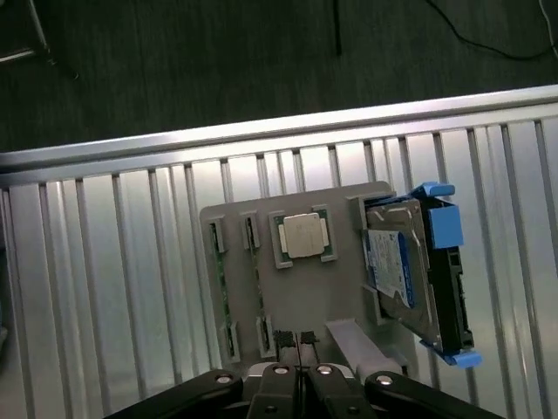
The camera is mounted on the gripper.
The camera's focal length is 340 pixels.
dist pixel column 90, row 149 to pixel column 284, row 80 (m) = 0.996
the square processor chip located at column 303, row 236 distance to camera (m) = 0.355
dist the square processor chip located at column 303, row 236 to pixel column 78, row 372 (m) = 0.283
pixel column 20, row 289 → the blue label located at column 404, row 270 length (m) = 0.391
